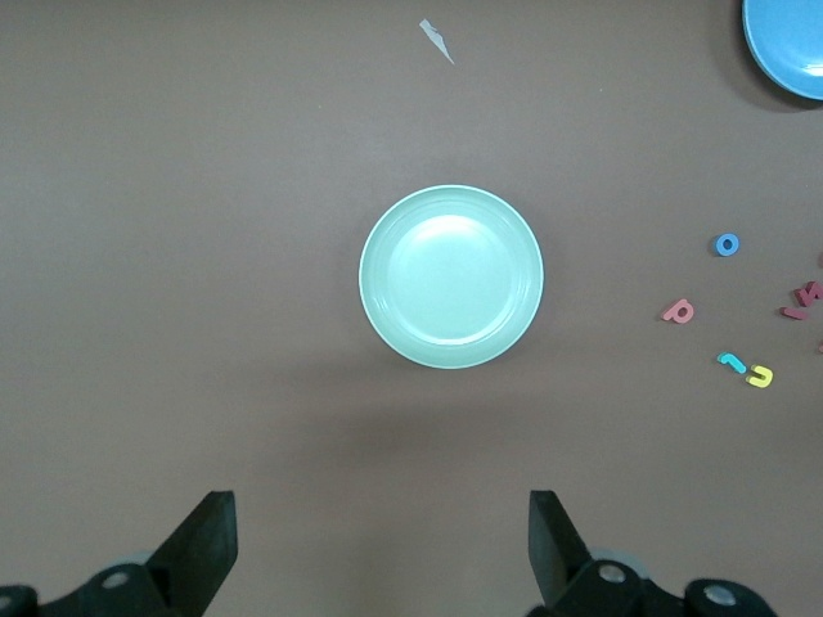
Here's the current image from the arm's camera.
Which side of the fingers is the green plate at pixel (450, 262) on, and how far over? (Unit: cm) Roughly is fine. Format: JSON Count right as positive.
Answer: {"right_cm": 5}
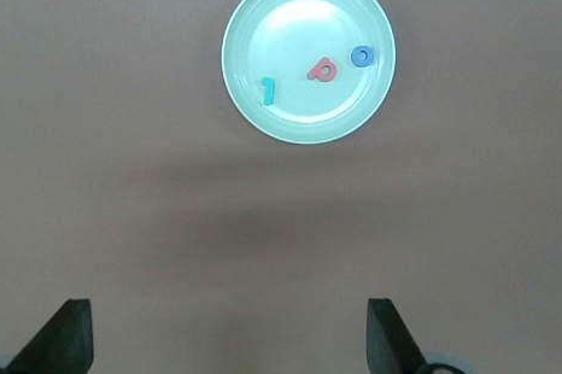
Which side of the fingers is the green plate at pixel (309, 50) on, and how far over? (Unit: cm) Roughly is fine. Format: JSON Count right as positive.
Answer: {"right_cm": 7}
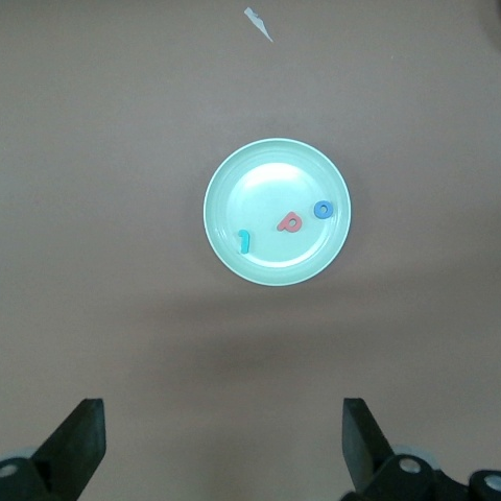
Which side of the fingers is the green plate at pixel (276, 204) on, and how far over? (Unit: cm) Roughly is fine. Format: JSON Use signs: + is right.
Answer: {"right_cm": 4}
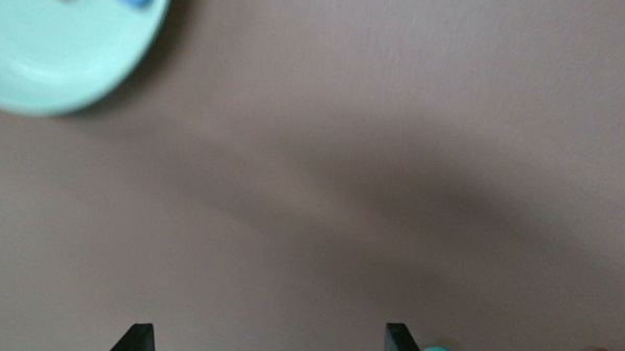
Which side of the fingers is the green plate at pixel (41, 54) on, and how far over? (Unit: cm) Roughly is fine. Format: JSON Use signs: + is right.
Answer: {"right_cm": -14}
